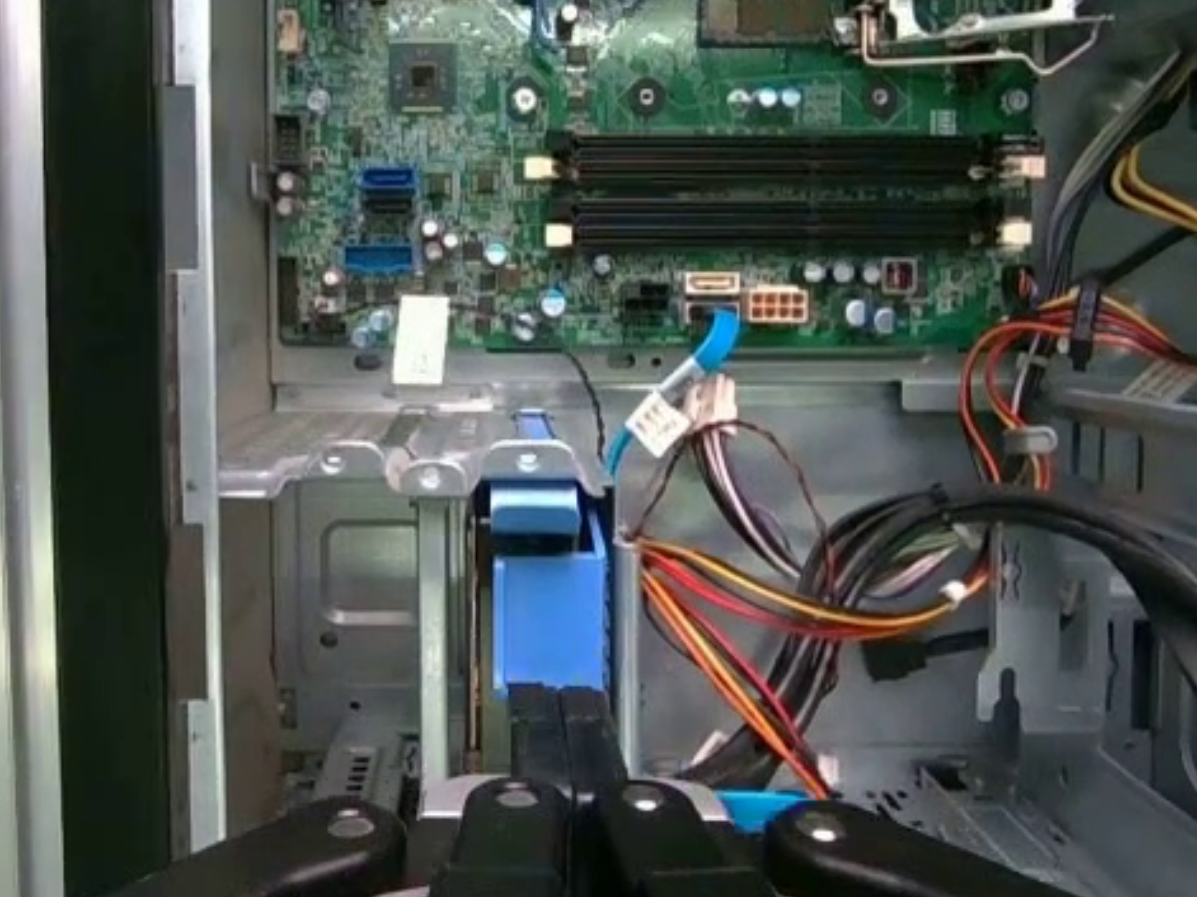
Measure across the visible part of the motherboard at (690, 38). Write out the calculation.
Physical size ≈ 22.8 cm
Endpoints: (273, 38), (1010, 38)
Apparent size = 1010 - 273 = 737 px
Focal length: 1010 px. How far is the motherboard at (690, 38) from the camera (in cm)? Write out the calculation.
Depth = focal length × physical size / apparent size = 1010 × 22.8 / 737 = 31.2 cm
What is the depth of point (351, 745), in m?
0.331
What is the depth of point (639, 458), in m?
0.333
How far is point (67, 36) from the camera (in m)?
0.166
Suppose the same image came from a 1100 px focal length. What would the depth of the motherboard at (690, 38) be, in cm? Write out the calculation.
Depth = focal length × physical size / apparent size = 1100 × 22.8 / 737 = 34.0 cm
